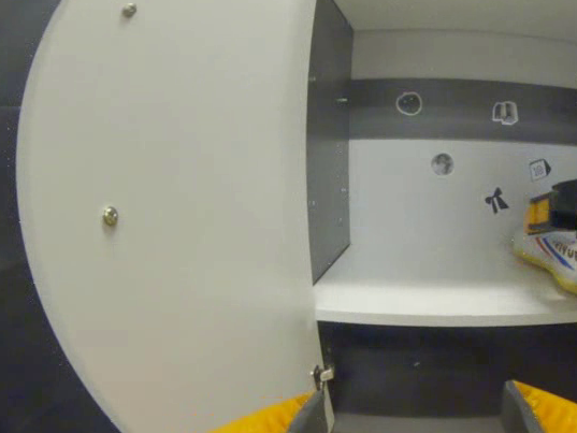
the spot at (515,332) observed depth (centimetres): 51
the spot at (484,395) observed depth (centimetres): 38
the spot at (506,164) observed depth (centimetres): 45
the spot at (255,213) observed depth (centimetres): 24
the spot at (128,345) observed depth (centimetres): 13
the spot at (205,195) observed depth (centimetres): 19
